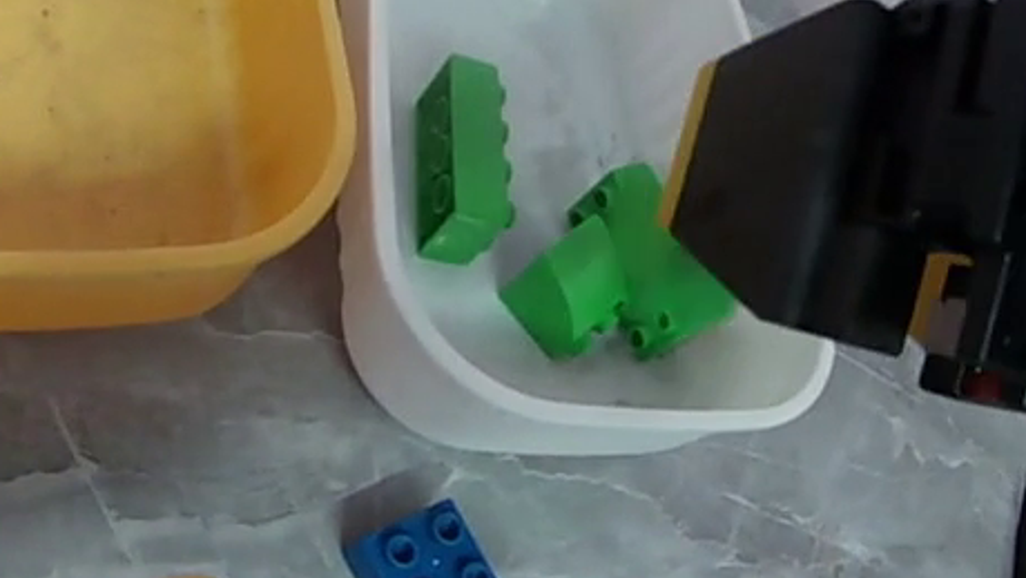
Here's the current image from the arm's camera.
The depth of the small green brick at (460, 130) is 11.9 inches.
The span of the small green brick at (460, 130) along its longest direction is 2.8 inches.
